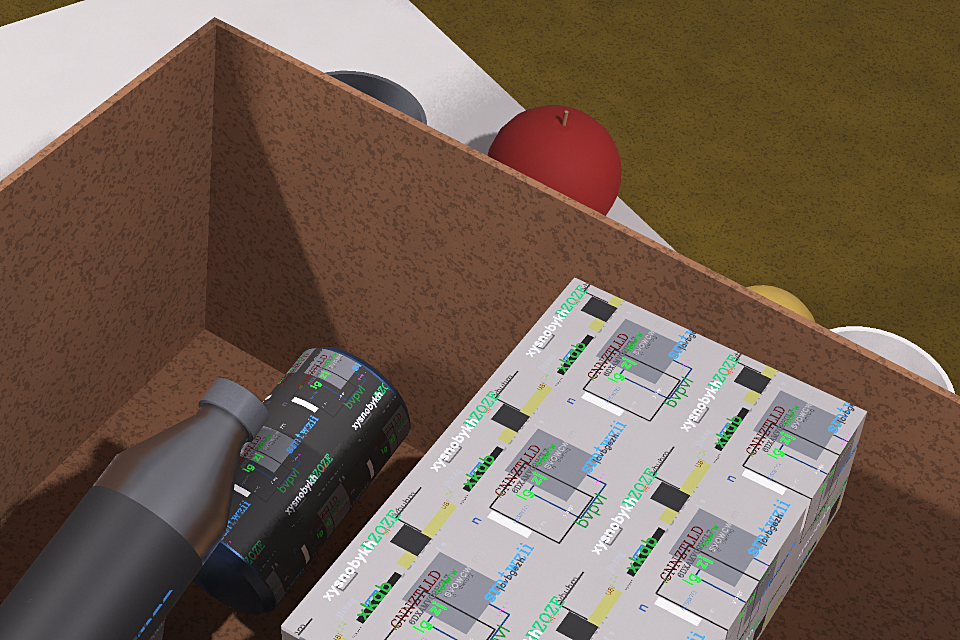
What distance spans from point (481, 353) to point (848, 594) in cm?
21.6

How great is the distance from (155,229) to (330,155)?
0.104m

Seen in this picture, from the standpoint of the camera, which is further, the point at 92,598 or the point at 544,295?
the point at 544,295

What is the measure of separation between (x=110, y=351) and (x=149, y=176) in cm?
10.6

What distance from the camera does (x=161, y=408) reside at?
3.307 ft

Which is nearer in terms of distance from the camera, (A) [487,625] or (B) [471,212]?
(A) [487,625]

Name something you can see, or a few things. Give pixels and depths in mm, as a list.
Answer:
- can [303,475]: 864 mm

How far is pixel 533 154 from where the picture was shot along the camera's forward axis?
1.093m

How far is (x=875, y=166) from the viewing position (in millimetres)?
2606

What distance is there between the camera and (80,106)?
1.172 m

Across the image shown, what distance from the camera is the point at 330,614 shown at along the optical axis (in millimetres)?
676

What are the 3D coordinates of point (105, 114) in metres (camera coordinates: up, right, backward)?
(0.094, -0.171, -0.845)

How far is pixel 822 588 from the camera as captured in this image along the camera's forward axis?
90.3 cm

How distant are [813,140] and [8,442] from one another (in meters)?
1.882

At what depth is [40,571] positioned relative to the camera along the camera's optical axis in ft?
2.553

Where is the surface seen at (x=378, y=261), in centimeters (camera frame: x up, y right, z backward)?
(3.0, -5.1, -93.6)

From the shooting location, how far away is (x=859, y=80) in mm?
2739

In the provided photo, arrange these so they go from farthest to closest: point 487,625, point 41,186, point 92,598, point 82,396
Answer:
point 82,396
point 41,186
point 92,598
point 487,625
